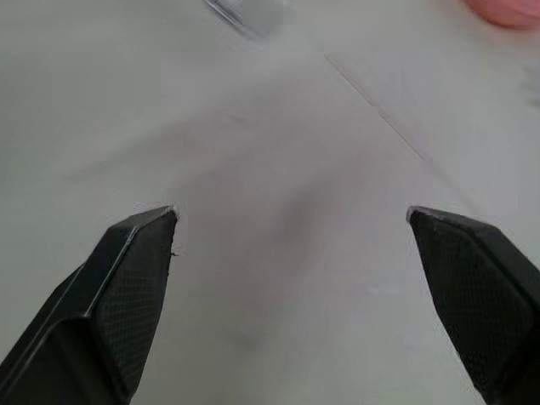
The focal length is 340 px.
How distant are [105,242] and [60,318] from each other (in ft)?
0.060

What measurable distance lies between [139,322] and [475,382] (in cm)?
7.2

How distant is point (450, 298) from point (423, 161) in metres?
0.203

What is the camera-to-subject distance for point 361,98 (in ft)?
0.898

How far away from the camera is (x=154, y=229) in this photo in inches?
3.20

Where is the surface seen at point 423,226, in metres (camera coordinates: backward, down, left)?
(-0.094, 0.007, -0.043)

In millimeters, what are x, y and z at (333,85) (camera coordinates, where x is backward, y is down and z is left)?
(-272, -95, -52)

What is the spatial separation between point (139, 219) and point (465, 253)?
7.7 cm

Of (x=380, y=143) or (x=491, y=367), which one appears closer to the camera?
(x=491, y=367)

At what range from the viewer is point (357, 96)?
27.3 centimetres

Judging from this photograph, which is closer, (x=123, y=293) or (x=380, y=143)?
(x=123, y=293)

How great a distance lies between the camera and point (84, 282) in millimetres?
61

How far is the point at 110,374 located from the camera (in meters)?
0.062

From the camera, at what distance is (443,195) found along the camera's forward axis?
246mm

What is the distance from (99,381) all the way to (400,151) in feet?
0.810

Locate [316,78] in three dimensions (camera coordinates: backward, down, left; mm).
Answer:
(-271, -100, -38)

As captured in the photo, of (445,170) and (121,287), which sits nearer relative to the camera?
(121,287)

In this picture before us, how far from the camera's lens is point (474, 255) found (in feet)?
0.231

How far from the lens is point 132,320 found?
67mm

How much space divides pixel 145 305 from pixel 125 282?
0.036 ft

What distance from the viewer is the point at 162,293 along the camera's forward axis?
0.086 metres
